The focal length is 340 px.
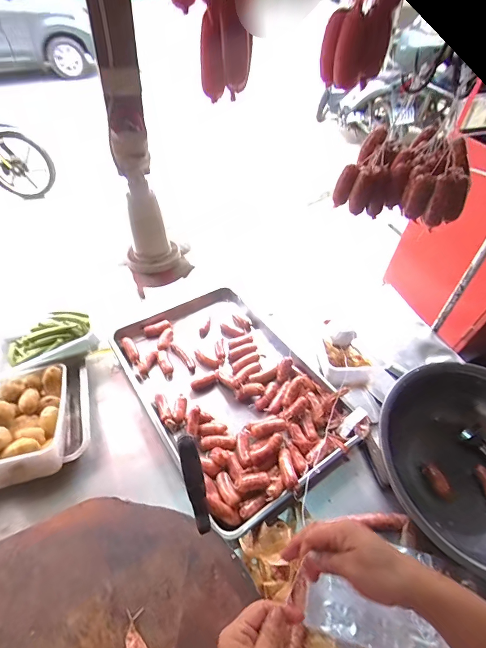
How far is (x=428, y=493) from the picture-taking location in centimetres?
69.3

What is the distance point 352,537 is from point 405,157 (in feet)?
1.798

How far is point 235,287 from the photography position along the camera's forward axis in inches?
47.56

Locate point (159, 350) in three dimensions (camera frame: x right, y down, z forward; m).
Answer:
(-0.219, 0.069, 0.906)

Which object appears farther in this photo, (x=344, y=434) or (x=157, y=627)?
(x=344, y=434)

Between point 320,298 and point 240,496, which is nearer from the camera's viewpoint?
point 240,496

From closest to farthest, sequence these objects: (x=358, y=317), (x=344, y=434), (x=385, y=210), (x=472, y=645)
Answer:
1. (x=472, y=645)
2. (x=385, y=210)
3. (x=344, y=434)
4. (x=358, y=317)

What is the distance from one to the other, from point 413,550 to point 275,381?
1.398 ft

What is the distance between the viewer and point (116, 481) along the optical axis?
702 millimetres

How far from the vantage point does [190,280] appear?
51.61 inches

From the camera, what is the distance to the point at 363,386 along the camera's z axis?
85.7 cm

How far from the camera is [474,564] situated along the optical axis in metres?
0.513

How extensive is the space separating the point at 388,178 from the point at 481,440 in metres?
0.570

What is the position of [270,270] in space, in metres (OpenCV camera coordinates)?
(0.085, -0.166, 1.075)

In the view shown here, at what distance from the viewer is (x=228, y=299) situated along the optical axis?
3.444 ft

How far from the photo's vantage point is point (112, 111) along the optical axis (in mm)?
385

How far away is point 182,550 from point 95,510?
0.162 metres

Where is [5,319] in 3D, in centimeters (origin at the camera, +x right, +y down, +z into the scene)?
(-140.2, -2.5, 202.9)

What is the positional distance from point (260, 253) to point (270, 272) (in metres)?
0.065

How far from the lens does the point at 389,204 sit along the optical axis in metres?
0.598

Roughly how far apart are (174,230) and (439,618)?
118.9cm

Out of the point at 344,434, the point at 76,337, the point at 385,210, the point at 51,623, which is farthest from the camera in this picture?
the point at 76,337

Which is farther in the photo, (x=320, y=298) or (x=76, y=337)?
(x=320, y=298)
